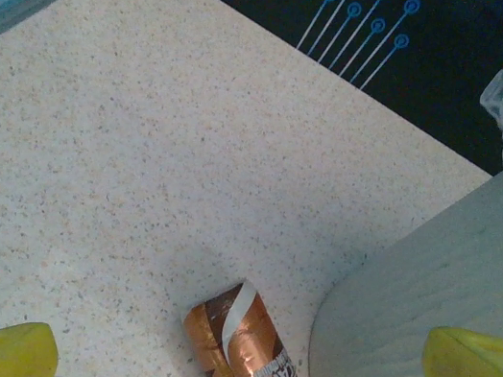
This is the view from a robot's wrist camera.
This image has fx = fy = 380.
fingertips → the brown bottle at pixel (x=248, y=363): 6.2 in
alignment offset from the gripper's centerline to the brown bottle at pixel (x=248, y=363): 0.3 in right / 4.8 in down
